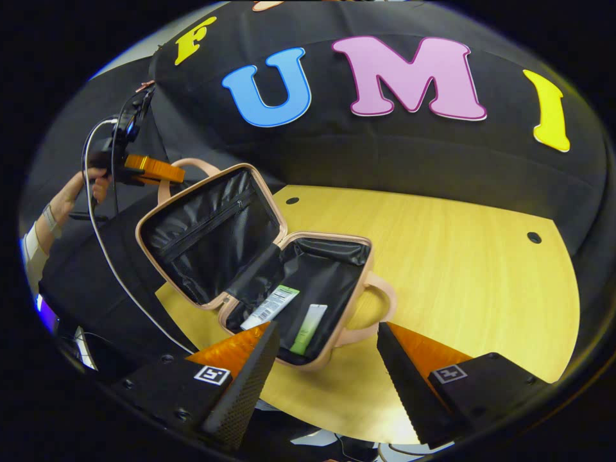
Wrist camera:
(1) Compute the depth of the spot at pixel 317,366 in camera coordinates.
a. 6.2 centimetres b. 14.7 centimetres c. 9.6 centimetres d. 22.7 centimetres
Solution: d
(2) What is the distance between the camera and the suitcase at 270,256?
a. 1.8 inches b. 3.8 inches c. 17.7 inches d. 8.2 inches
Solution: c
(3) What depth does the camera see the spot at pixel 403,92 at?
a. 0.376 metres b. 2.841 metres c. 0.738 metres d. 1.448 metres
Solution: a
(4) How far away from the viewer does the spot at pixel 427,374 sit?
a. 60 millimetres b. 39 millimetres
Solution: a
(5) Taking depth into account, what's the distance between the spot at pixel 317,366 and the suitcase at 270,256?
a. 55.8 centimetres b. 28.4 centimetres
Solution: b
